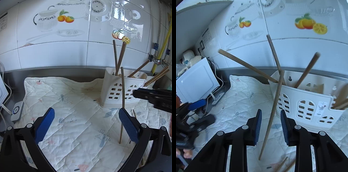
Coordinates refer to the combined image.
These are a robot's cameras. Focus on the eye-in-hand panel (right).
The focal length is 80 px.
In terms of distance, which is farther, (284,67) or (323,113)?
(284,67)

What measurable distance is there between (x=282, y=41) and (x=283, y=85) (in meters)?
0.174

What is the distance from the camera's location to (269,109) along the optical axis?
0.302 metres

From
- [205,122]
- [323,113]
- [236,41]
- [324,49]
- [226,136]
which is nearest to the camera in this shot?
[226,136]

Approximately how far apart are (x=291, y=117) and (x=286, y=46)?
0.760 feet

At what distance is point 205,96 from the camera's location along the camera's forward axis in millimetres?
481

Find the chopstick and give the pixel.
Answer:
[272, 115]

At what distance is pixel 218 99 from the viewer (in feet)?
1.381

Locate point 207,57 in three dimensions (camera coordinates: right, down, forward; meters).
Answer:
(-0.491, -0.261, 0.602)

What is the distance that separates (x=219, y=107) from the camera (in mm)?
386

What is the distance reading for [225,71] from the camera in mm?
533

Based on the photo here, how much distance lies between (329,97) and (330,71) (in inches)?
6.55

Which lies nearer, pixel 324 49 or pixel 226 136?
pixel 226 136

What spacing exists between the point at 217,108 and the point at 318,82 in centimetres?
44.4

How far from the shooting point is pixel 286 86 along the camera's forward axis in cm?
16.4

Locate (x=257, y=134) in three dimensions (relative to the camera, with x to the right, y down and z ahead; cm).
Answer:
(-0.6, 4.9, 7.5)

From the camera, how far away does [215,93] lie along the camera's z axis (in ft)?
1.758

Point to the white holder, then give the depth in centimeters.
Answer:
(311, 107), 15.0 centimeters

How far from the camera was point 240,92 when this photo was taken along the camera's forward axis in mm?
438
